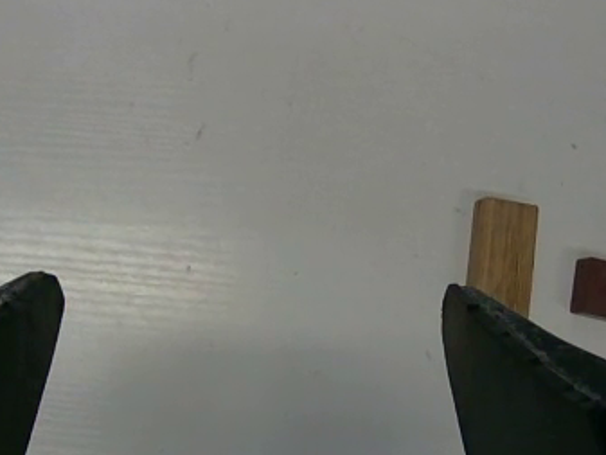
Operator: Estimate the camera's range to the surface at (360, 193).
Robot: ~371 mm
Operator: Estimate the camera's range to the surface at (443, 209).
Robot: ~377 mm
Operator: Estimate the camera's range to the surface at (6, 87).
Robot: ~349 mm
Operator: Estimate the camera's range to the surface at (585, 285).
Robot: ~372 mm
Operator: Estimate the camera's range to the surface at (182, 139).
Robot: ~360 mm
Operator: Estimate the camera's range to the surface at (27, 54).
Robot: ~353 mm
